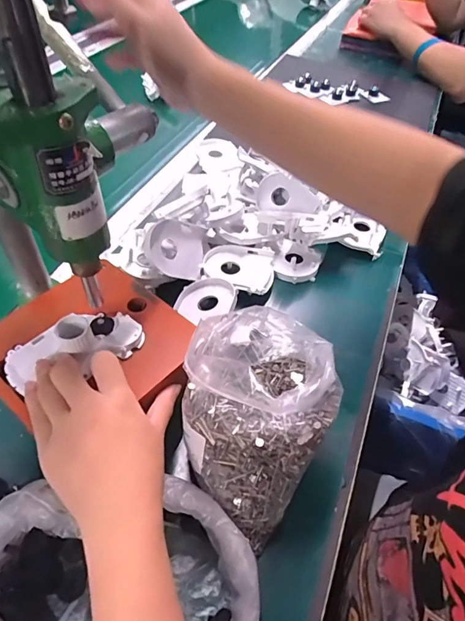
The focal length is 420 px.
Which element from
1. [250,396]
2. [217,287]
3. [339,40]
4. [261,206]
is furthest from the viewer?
[339,40]

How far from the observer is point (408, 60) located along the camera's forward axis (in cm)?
96.5

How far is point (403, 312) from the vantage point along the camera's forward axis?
2.777ft

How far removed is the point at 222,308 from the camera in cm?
45.1

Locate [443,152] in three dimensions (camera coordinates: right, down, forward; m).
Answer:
(0.166, -0.124, 0.328)

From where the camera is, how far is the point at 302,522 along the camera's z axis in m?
0.333

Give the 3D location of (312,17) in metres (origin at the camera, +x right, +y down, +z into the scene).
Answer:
(0.248, -0.909, 1.296)

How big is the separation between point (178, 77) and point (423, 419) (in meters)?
0.516

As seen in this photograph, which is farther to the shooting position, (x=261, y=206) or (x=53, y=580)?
(x=261, y=206)

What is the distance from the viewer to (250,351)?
0.343 m

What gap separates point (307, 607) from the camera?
30.5cm

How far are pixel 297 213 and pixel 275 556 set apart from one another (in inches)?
15.31

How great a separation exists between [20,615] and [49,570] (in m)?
0.030

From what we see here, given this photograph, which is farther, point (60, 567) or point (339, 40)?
point (339, 40)

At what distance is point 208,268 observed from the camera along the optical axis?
495 mm

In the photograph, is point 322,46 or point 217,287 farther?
point 322,46

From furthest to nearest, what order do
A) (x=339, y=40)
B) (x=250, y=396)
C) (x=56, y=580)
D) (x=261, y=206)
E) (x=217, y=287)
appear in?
(x=339, y=40)
(x=261, y=206)
(x=217, y=287)
(x=56, y=580)
(x=250, y=396)

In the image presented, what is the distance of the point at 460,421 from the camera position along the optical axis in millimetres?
571

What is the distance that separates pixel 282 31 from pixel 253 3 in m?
0.347

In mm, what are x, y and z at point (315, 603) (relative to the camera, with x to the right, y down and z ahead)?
(61, 212, 307)

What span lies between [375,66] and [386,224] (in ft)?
2.553

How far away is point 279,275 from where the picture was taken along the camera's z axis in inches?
20.32
